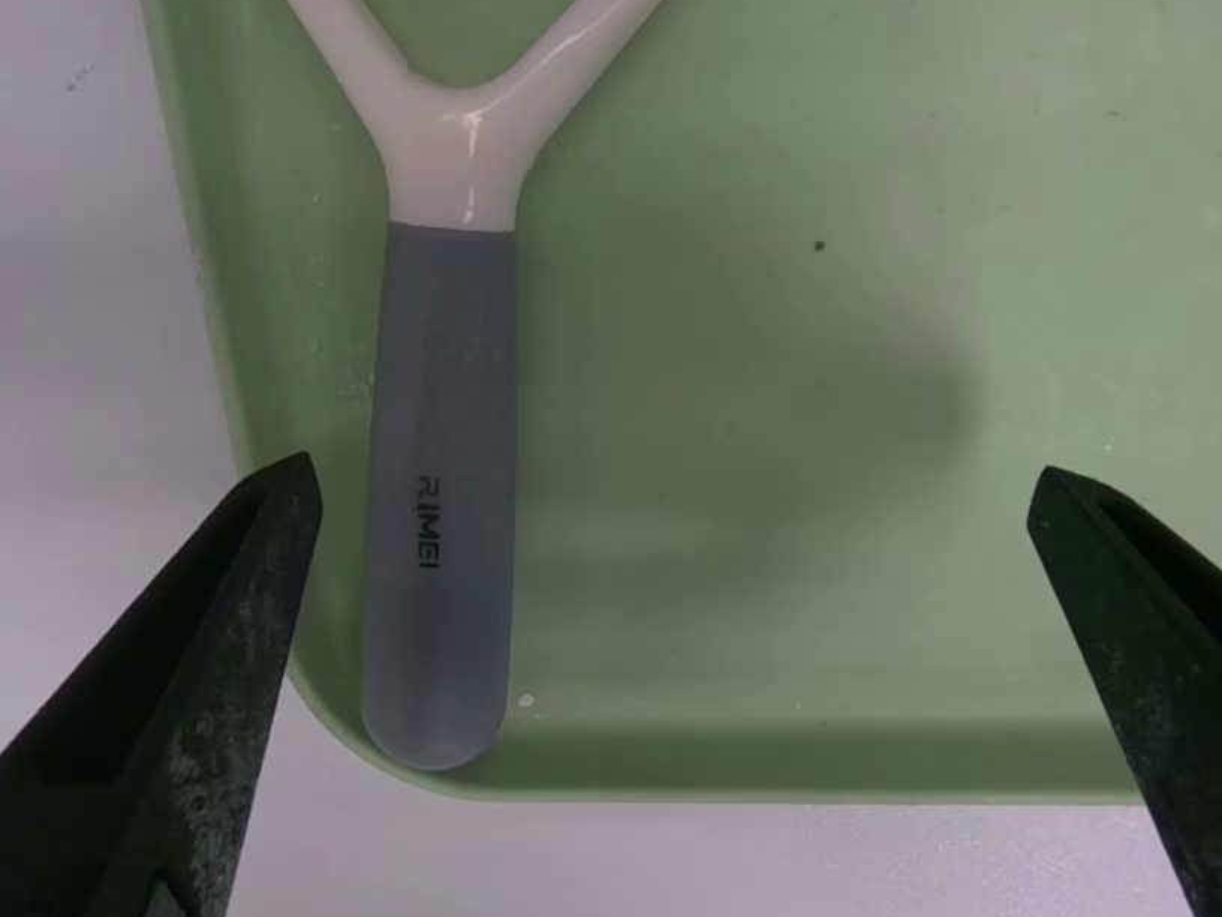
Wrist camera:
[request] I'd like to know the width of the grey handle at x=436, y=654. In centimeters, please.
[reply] 2.1
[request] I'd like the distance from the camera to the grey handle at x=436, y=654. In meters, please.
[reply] 0.144
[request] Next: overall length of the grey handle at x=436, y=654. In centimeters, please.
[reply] 8.2
